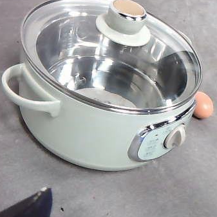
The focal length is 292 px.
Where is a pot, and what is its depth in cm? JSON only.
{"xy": [95, 118], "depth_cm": 32.5}
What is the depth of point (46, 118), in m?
0.349
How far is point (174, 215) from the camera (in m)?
0.413
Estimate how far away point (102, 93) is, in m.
0.508
